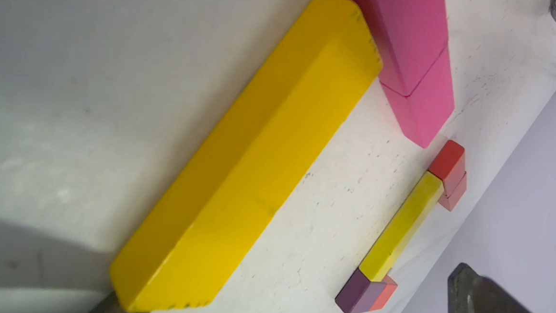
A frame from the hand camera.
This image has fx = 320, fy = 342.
Q: In terms of distance to the camera, which is greater: the purple block at (360,293) or the yellow block at (187,247)?
1) the yellow block
2) the purple block
A: 2
Q: how long the yellow block at (187,247) is?
1) 164 mm
2) 90 mm
3) 49 mm
4) 300 mm
A: 2
Q: Can you measure the purple block at (360,293) to the yellow block at (187,247)?
1) 196 mm
2) 137 mm
A: 1
